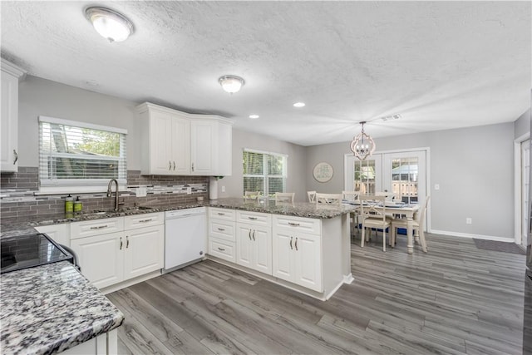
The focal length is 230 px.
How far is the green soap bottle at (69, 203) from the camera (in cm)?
256.4
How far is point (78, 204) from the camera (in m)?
2.61
